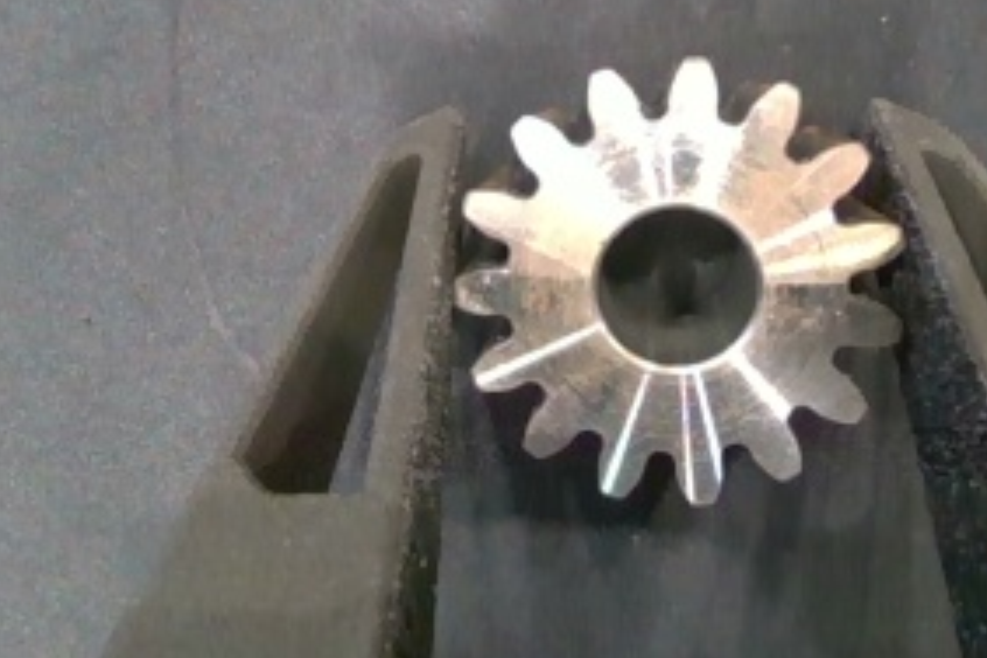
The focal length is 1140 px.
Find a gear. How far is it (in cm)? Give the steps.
Pixel: (684, 313)
Edge pixels: (673, 455), (688, 60)
Span in the image = √((688 − 673)² + (455 − 60)²) = 395 px
Actual span ≈ 3.8 cm
Depth = focal length × actual span / span in the image = 1140 × 3.8 / 395 = 11.0 cm
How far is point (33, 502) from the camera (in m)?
0.141
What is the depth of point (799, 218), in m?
0.107
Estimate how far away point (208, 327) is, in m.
0.135
